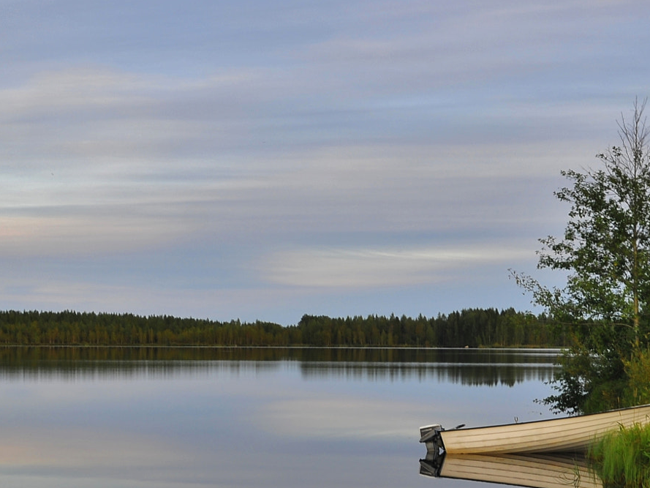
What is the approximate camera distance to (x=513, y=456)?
2420 centimetres

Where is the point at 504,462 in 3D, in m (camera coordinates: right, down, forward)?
(4.12, 5.01, 23.53)

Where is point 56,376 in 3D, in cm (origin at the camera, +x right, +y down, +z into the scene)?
(-1690, 843, 6661)

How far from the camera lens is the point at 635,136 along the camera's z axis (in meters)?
32.1

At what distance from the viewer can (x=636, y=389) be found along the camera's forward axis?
25.6 metres

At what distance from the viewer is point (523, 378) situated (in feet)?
213

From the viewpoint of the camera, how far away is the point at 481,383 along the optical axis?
194 feet

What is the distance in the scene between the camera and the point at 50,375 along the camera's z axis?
67.8m

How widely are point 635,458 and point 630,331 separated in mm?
11008

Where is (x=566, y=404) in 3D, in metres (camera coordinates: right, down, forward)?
(7.44, 4.96, 31.60)

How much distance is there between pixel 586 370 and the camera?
102ft

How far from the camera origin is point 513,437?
2377 centimetres

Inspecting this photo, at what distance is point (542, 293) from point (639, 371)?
591 cm

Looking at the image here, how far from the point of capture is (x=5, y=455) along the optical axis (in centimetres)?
2476
